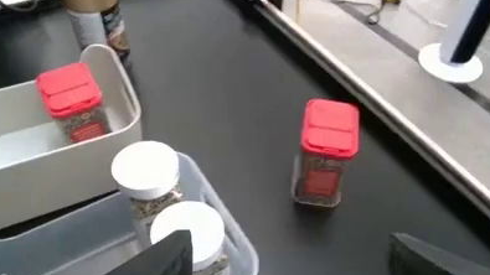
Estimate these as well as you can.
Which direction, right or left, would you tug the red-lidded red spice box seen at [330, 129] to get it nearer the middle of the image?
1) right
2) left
2)

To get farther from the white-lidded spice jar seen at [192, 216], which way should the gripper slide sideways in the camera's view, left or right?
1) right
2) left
1)

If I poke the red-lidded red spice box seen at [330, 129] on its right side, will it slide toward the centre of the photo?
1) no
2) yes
2)

